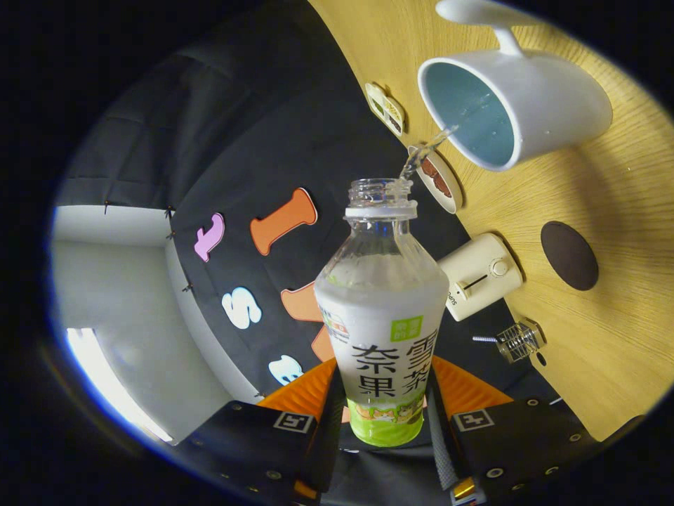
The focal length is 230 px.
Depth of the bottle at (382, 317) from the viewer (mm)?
78 mm
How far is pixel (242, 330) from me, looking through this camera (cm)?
97.1 cm
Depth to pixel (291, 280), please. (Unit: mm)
813 mm
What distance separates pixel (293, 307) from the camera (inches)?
31.6 in
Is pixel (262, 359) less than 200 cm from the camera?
yes
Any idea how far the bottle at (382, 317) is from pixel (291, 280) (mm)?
762 mm
